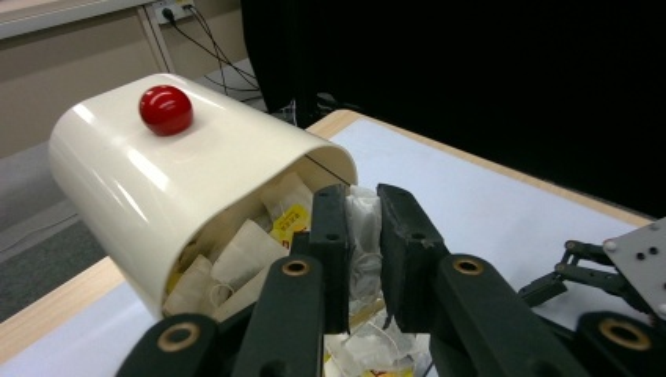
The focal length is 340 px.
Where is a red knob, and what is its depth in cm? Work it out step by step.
Position in the image: (165, 110)
Edges: (165, 85), (165, 135)
Size in pixels = 135 − 85 = 50 px
True size ≈ 2.5 cm
Depth = focal length × true size ÷ size in pixels = 340 × 2.5 ÷ 50 = 17.0 cm
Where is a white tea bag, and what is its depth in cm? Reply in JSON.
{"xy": [363, 236], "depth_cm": 10.1}
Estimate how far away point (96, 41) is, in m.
1.247
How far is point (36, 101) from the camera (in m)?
1.191
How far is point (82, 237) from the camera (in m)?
1.328
